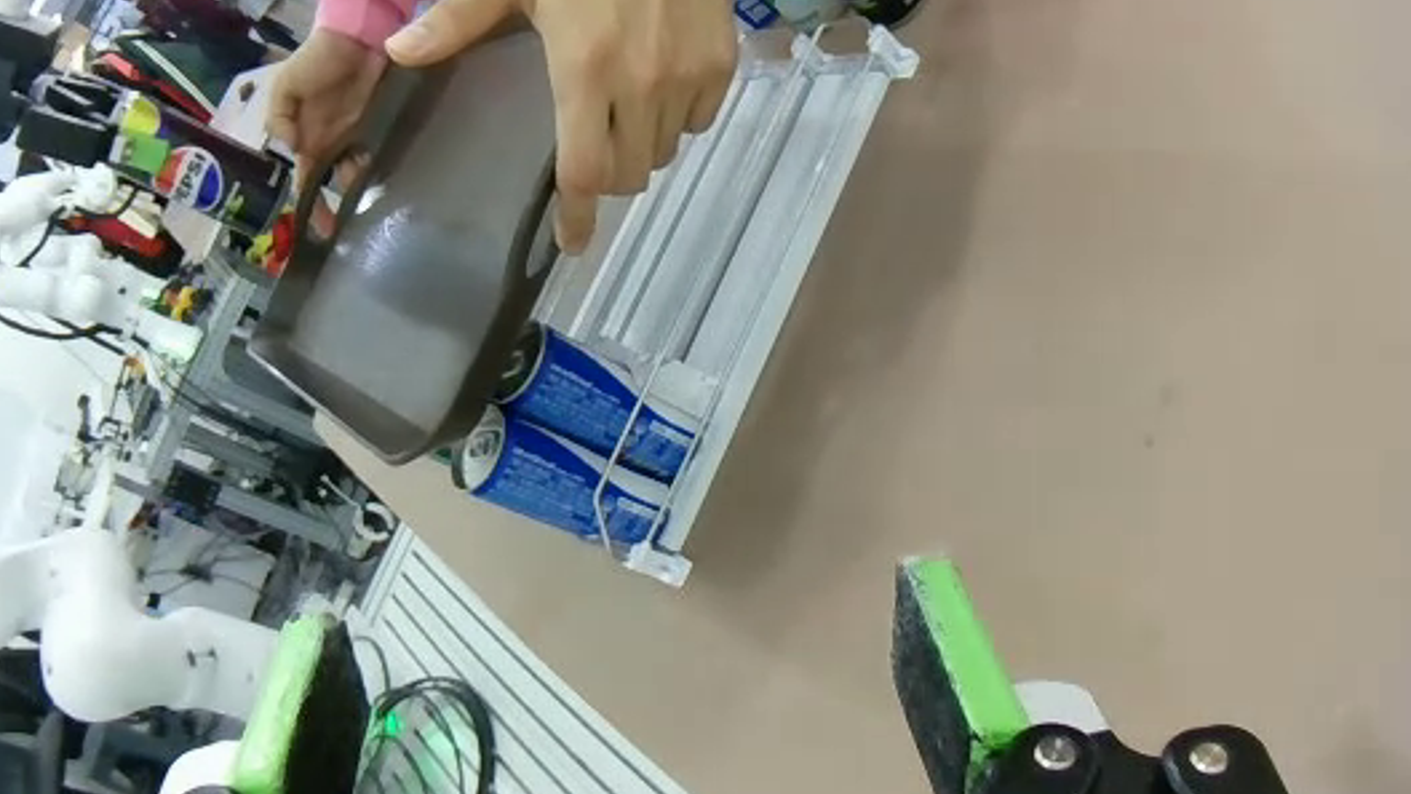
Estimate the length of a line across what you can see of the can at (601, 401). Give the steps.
Actual size ≈ 4.9 cm
Opposite edges: (580, 443), (619, 366)
Size in pixels = √((619 − 580)² + (443 − 366)²) = 86 px
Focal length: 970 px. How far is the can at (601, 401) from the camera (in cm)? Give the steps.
Depth = focal length × actual size / size in pixels = 970 × 4.9 / 86 = 55.3 cm
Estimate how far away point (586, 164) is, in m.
0.410
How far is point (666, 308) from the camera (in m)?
0.693
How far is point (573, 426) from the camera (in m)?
0.546
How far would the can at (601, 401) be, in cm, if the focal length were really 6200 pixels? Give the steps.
Depth = focal length × actual size / size in pixels = 6200 × 4.9 / 86 = 353.3 cm
